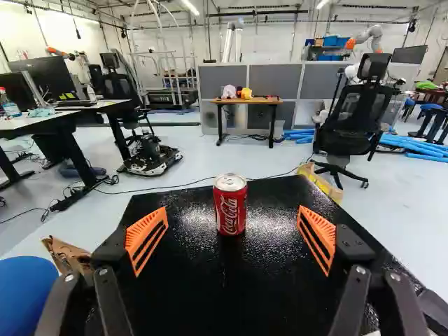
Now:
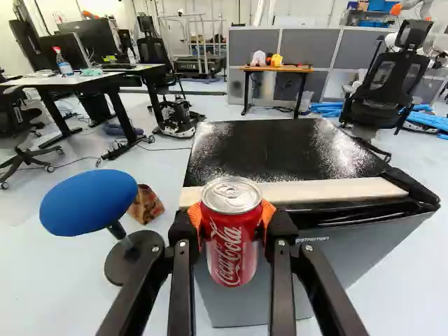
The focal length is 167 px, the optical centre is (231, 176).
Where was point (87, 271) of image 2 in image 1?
out of view
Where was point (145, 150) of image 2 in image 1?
[104, 194]
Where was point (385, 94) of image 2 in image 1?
[354, 124]
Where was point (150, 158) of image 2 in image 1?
[111, 204]
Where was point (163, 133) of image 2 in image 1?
[129, 171]
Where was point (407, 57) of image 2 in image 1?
[372, 88]
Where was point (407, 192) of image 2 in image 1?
out of view
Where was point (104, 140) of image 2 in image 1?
[59, 184]
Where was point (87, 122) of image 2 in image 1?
[41, 163]
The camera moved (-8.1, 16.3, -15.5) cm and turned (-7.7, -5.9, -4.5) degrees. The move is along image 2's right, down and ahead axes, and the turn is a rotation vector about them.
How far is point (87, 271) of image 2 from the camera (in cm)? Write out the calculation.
Same point in image 1: out of view, so can't triangulate
Estimated depth ≈ 93.7 cm
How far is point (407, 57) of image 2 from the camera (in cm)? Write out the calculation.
Same point in image 1: (372, 88)
Lens distortion: too large to triangulate
Estimated depth ≈ 115.9 cm
